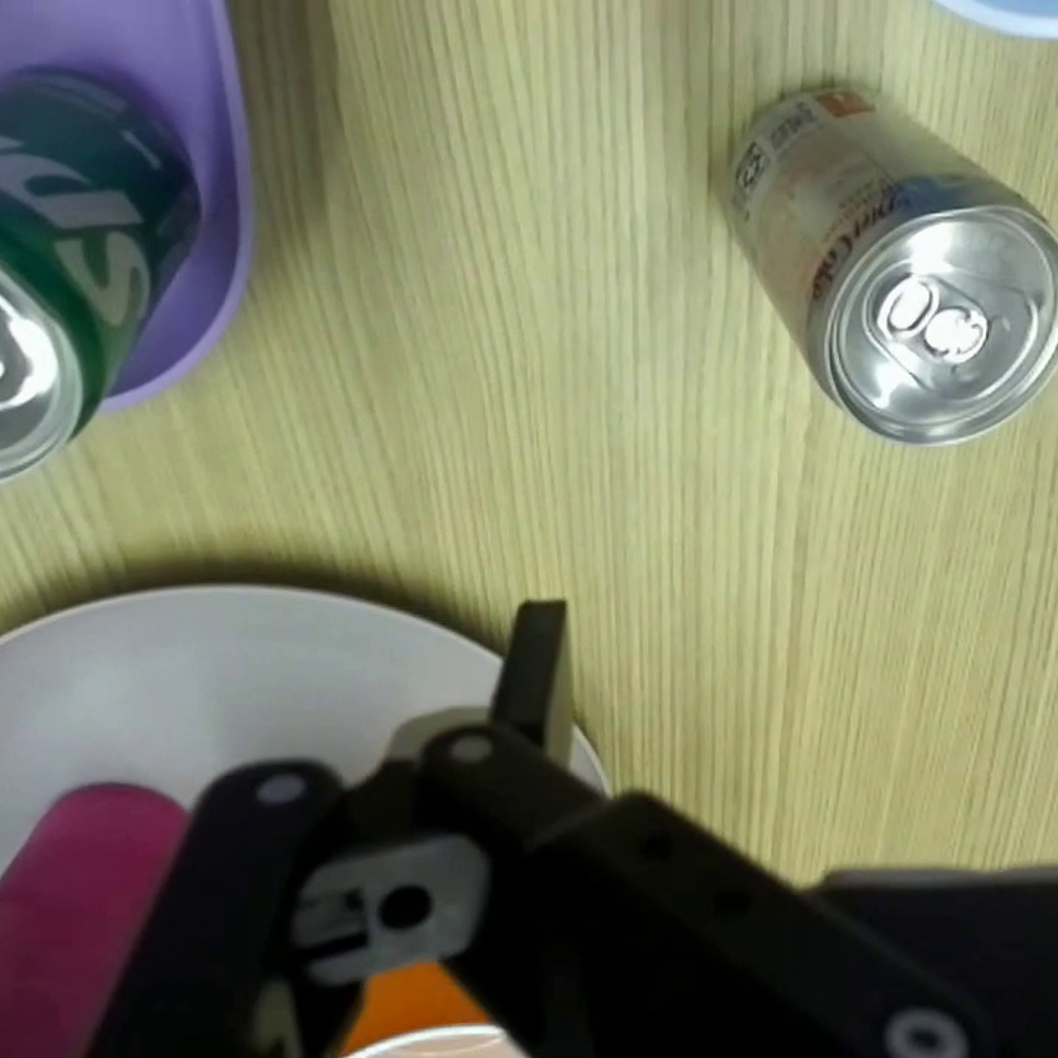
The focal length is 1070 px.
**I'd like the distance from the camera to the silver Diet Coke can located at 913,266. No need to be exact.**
8 in

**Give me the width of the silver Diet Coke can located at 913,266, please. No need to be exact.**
2 in

